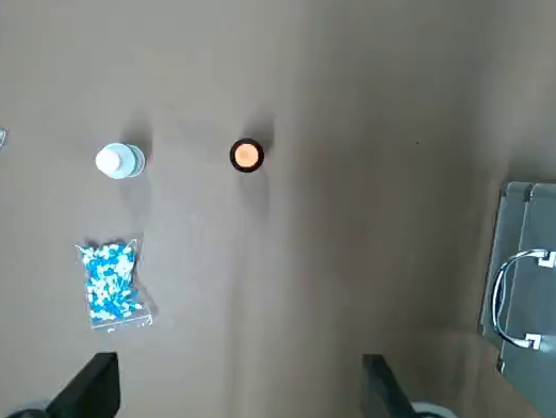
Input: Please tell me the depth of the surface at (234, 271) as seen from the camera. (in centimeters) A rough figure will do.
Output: about 62 cm
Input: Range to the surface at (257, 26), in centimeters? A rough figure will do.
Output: about 58 cm
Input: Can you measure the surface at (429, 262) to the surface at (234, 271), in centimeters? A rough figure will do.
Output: about 30 cm
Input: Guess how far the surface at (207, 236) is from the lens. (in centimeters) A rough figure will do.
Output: about 61 cm
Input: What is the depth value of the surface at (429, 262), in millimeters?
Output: about 646 mm
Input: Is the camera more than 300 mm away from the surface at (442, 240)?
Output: yes
